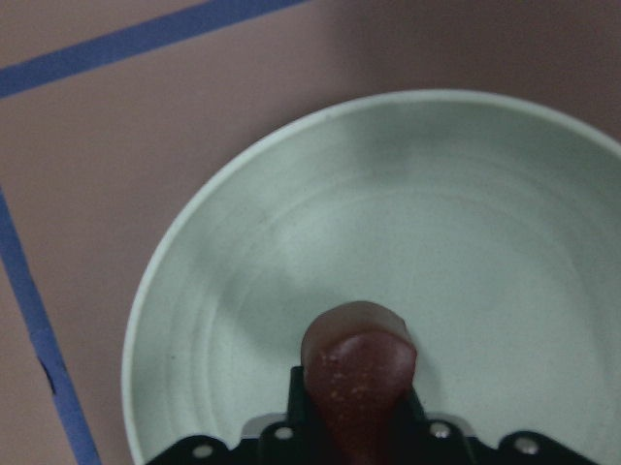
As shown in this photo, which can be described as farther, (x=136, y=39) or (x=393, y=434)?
(x=136, y=39)

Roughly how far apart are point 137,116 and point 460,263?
5.03 inches

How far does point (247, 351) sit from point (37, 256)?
8.9 cm

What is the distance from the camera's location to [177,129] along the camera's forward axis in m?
0.162

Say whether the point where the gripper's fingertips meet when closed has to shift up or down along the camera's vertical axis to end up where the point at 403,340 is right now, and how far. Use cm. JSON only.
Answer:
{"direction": "up", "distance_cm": 2.6}

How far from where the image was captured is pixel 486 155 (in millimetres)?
148

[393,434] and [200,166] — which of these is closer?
[393,434]

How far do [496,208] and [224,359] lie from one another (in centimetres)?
11.1

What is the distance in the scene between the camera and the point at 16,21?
0.160 meters

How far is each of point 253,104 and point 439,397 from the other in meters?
0.127

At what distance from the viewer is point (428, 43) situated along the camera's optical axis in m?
0.154

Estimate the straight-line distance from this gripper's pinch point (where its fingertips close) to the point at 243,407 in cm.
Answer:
4.1

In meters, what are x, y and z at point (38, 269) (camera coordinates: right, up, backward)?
(-0.107, -0.015, -0.173)

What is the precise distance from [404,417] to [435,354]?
44 millimetres

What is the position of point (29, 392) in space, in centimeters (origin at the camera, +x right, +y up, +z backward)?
(-11.6, -6.6, -18.1)

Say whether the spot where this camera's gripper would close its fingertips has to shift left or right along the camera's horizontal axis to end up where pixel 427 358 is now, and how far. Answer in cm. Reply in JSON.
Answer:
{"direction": "right", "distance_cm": 3.0}

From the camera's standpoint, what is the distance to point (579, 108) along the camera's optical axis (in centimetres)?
15.4

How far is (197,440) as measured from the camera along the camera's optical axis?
0.349 feet

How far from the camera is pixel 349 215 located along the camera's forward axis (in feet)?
0.522

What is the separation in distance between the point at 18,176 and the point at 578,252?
0.205 meters

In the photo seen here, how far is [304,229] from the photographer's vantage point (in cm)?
16.0

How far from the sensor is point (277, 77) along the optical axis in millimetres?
158

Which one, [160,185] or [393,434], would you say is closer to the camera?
[393,434]

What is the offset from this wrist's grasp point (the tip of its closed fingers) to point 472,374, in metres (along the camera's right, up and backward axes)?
(0.046, 0.006, -0.005)

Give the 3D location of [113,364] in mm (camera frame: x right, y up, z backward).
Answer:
(-80, -53, -177)
